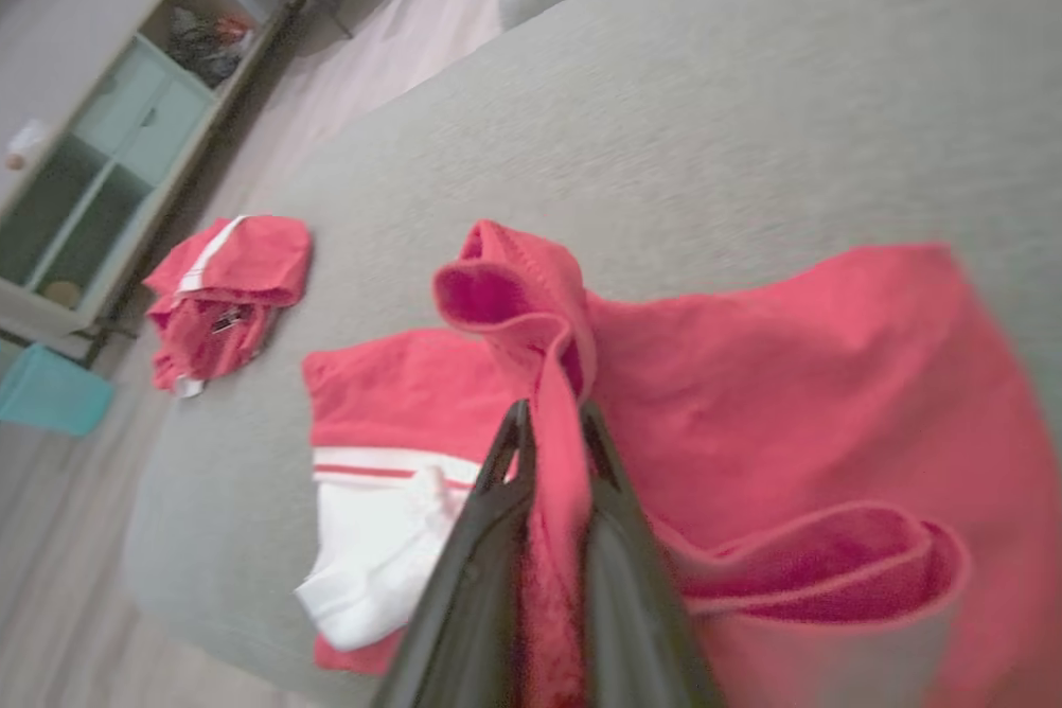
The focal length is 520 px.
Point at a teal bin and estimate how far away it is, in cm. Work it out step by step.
Position in the image: (51, 396)
Opposite edges: (37, 426), (72, 362)
Span in the image = sqrt((72 - 37)^2 + (426 - 362)^2) = 73 px
Real span ≈ 21.4 cm
Depth = focal length * real span / span in the image = 520 * 21.4 / 73 = 152.4 cm
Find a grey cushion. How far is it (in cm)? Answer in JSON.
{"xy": [785, 102], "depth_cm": 21.5}
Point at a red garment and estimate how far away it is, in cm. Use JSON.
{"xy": [814, 399], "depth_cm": 13.9}
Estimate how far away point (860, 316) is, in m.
0.142
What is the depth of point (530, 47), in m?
0.370
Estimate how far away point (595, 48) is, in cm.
31.6
